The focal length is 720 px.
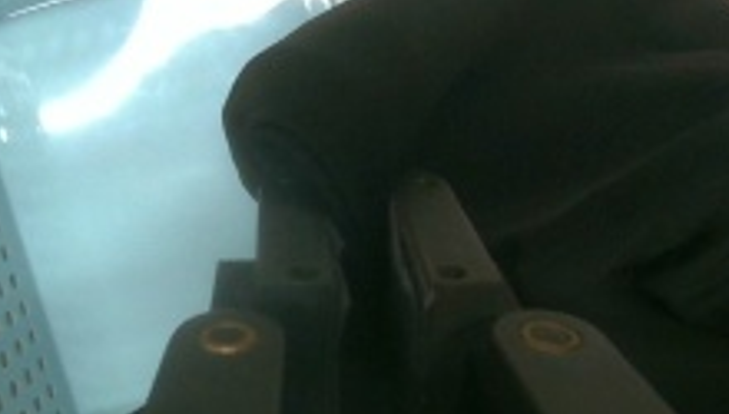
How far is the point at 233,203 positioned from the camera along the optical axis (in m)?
0.37

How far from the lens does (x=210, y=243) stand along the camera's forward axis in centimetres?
37.0

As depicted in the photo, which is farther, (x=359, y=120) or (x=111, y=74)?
(x=111, y=74)

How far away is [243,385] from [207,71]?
0.31m

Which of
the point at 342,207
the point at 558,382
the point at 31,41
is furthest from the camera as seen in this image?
the point at 31,41

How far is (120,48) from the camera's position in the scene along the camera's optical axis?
0.35 metres

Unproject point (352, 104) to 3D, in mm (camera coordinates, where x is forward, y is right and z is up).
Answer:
(110, -2, 16)

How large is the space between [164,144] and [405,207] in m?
0.28

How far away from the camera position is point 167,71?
35.4 centimetres

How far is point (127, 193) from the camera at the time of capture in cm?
36.1

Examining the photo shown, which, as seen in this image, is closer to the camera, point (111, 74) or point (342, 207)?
point (342, 207)

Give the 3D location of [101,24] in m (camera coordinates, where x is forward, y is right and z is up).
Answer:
(0.347, -0.133, 0.092)

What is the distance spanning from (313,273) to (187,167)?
0.29 metres

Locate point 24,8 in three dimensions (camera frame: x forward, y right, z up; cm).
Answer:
(33.7, -16.9, 9.9)

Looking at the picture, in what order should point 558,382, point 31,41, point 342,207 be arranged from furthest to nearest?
point 31,41, point 342,207, point 558,382

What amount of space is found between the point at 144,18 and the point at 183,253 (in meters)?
0.12

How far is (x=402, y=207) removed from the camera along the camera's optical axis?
10.1 centimetres

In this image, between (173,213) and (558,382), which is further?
(173,213)

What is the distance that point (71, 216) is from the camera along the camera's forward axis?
0.36 m

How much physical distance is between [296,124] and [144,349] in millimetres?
308

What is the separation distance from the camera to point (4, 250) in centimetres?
34.1

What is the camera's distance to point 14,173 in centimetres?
35.2

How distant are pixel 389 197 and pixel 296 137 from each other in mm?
19
